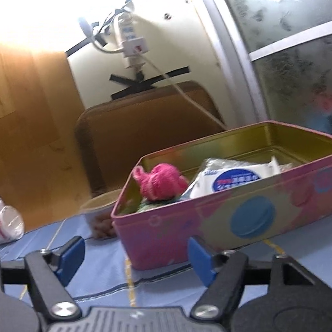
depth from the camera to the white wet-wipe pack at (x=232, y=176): 27.9 centimeters
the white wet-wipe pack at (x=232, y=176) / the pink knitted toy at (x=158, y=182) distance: 11.1 centimeters
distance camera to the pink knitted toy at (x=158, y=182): 34.8 centimeters
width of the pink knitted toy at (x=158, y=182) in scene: 7.5 centimeters
